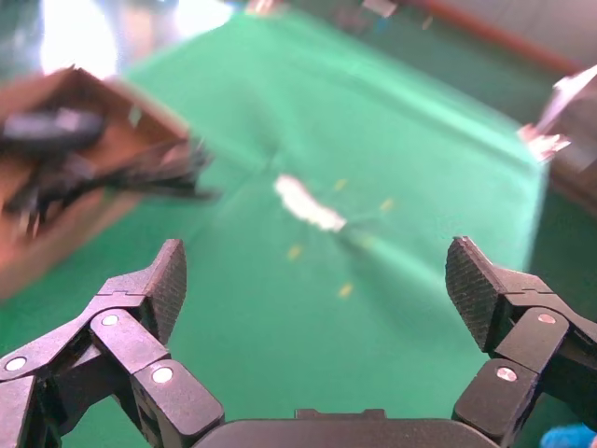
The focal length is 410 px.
Prompt: In the actual world, the spot at (311, 110) is how far from the spot at (224, 296)? No need to be exact.
Response: ~33 centimeters

Prompt: distance the spot at (592, 164) and the spot at (577, 239)
No need to be exact.
Response: My estimate is 34 centimeters.

Prompt: So is the spot at (311, 110) further from the camera than 40 centimeters, would you say? Return a boolean.
Response: True

Prompt: How far off is the spot at (592, 164) from whoever took this picture? No need to be exact.
Response: 182 centimeters, roughly.

Prompt: What is the distance between the camera and the spot at (577, 239)? No need to be exact.
Response: Depth: 183 centimeters.

